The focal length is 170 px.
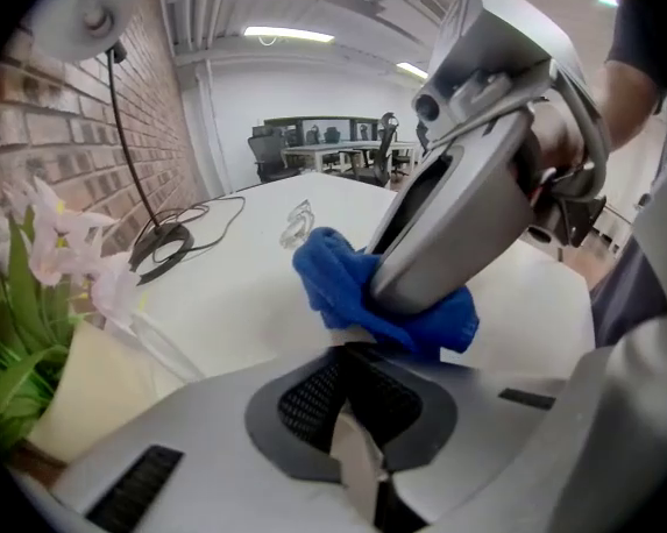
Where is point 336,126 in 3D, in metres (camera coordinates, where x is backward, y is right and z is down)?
(-3.444, 0.046, -3.316)

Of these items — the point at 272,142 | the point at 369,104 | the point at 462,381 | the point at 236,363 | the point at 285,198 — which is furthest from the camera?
the point at 369,104

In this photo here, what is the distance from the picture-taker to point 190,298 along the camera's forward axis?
0.176m

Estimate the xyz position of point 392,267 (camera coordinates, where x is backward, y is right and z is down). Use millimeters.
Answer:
(-83, 29, 0)

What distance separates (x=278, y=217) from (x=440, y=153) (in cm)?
29.0

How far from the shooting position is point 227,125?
2.298 meters

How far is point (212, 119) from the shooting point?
2.044m

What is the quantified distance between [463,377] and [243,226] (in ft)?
1.166

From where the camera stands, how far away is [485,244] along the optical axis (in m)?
0.061

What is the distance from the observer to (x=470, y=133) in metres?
0.071

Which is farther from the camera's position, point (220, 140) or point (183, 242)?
point (220, 140)

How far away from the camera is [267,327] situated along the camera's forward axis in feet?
0.483

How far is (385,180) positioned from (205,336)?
2070 mm

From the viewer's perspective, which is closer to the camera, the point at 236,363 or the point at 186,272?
the point at 236,363

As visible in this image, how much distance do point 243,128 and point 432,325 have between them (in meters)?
3.900

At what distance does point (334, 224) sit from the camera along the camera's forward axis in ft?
0.932

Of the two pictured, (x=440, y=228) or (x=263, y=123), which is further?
(x=263, y=123)

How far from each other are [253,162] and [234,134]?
632 mm

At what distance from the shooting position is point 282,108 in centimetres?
265.3

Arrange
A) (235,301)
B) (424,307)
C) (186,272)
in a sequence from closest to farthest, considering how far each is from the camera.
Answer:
(424,307) → (235,301) → (186,272)

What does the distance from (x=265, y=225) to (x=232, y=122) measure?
3.611m

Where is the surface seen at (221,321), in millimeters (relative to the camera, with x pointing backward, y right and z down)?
(-153, -109, 54)

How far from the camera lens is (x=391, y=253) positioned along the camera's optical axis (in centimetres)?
9.1
